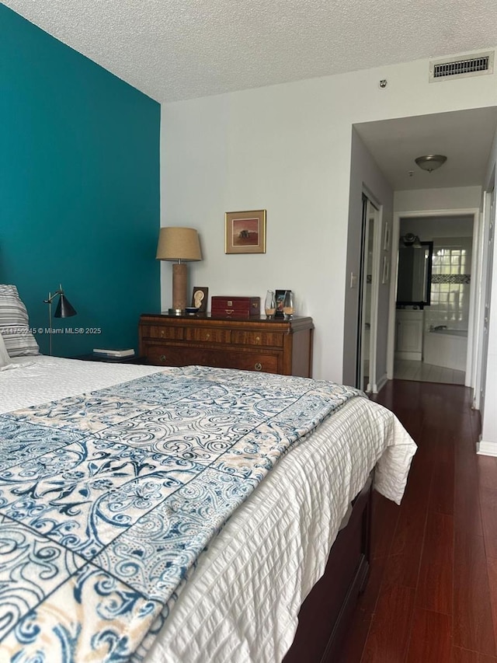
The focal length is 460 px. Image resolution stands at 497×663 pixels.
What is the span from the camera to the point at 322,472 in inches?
41.8

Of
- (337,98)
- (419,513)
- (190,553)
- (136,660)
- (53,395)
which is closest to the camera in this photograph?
(136,660)

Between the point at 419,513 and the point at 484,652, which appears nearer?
the point at 484,652

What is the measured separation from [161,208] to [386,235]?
269cm

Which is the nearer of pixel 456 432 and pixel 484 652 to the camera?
pixel 484 652

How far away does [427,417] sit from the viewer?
405cm

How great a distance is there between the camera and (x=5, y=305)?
2.25 m

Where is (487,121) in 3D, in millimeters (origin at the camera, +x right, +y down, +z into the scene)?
(1768, -1552, 3389)

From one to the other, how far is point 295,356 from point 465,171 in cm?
299

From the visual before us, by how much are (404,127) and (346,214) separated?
806mm

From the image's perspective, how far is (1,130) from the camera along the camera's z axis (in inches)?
102

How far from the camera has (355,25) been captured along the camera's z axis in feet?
9.01

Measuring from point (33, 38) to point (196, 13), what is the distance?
101cm

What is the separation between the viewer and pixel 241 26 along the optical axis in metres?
2.77

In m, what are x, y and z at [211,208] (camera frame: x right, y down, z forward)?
(-0.32, -1.06, 3.95)

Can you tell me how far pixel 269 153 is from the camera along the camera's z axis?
3693 mm

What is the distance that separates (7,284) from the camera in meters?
2.67

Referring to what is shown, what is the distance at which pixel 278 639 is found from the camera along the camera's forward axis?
0.75 metres

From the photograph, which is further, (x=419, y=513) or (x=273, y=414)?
(x=419, y=513)

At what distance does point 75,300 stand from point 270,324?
54.0 inches

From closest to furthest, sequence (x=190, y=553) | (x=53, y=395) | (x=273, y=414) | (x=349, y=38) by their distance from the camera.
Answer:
1. (x=190, y=553)
2. (x=273, y=414)
3. (x=53, y=395)
4. (x=349, y=38)

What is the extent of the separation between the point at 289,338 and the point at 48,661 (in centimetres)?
284

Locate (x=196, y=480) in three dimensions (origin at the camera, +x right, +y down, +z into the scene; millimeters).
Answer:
(-91, 263, 808)
